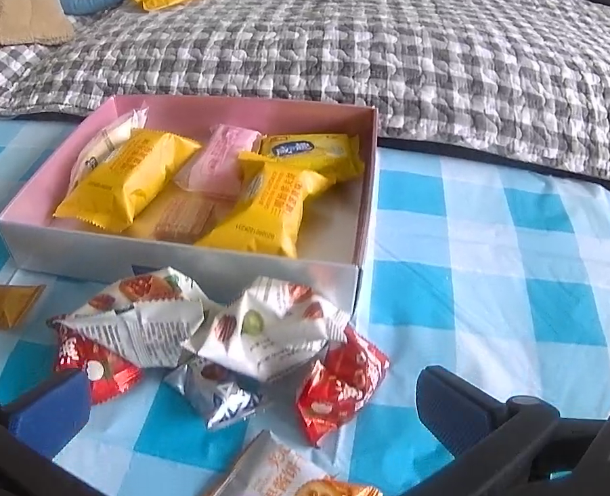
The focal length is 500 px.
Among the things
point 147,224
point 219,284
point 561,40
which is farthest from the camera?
point 561,40

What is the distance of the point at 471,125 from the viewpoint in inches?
17.13

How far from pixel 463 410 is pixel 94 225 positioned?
1.102ft

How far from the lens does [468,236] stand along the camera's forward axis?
0.37m

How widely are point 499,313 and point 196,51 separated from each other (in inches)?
15.33

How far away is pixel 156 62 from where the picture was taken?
494 mm

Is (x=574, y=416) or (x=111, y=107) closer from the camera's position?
(x=574, y=416)

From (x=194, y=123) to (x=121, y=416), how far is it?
0.28 metres

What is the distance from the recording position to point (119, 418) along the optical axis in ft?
0.82

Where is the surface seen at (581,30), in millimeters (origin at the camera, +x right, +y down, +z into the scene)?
(399, -304, 590)

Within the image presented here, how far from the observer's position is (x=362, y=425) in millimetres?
254

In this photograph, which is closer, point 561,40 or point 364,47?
point 364,47

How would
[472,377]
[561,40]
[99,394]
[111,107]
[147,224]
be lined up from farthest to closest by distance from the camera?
1. [561,40]
2. [111,107]
3. [147,224]
4. [472,377]
5. [99,394]

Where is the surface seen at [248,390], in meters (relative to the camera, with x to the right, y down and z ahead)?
(-0.029, 0.074, 0.252)

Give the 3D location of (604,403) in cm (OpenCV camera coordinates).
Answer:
(18.6, 9.3, 25.8)

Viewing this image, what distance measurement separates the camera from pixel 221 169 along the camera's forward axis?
1.220ft

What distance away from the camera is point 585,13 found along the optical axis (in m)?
0.70

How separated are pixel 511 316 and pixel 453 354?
0.06 m

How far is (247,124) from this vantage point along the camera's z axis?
0.44m

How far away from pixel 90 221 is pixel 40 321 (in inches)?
3.30

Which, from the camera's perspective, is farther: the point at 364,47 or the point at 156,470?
the point at 364,47

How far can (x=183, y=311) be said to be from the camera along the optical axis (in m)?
0.24

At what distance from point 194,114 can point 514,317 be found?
0.32m
